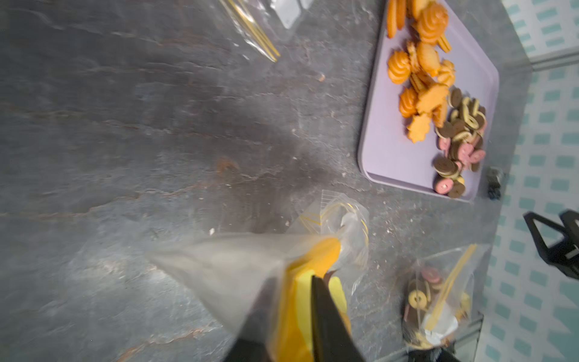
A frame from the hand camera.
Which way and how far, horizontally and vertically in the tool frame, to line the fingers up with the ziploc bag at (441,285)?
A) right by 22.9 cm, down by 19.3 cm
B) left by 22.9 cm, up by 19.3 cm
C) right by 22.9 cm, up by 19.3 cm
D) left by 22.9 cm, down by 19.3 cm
A) right by 22.9 cm, down by 19.3 cm
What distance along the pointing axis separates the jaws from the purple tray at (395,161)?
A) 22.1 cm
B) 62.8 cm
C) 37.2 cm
A) 22.1 cm
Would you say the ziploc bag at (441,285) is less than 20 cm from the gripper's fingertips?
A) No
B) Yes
A) No
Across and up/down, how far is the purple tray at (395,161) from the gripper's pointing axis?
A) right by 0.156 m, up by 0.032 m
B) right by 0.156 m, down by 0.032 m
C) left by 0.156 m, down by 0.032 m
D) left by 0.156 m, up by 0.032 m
B) right by 0.156 m, down by 0.032 m
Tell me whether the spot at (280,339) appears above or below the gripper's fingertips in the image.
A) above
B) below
B) below
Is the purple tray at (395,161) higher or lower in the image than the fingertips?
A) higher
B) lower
A) higher
